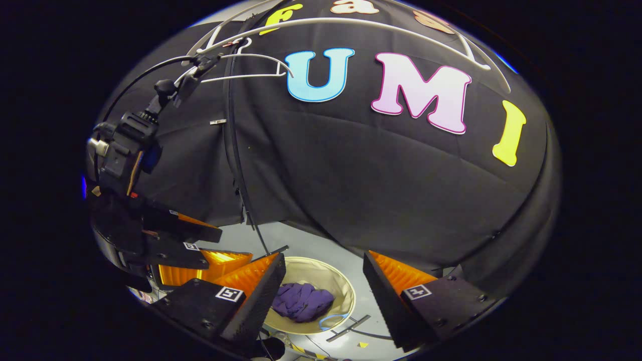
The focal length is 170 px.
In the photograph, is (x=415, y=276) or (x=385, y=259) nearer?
(x=415, y=276)

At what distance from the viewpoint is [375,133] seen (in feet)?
1.631

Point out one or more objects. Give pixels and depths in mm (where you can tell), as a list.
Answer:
- hamper [321,273]
- bare white hanger [251,56]
- clothes [302,302]
- thin black rack pole [235,150]: 483 mm

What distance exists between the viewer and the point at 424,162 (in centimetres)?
45.3

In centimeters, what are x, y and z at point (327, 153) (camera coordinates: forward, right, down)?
(62.8, 2.2, -14.0)

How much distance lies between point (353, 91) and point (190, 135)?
913 millimetres

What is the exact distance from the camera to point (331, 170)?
65.7 centimetres

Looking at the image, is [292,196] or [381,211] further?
[292,196]

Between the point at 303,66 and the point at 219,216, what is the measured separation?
1227 millimetres

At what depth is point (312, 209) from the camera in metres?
0.827

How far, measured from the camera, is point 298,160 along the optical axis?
2.361 feet

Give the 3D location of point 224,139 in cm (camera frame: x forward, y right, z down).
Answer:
(81.8, -59.4, -30.9)

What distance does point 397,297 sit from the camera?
60 mm

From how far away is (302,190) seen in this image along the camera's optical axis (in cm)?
80.1

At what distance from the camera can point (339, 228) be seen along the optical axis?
791 millimetres

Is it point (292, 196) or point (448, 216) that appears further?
point (292, 196)

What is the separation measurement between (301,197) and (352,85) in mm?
634

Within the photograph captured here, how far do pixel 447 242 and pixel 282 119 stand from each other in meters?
0.985
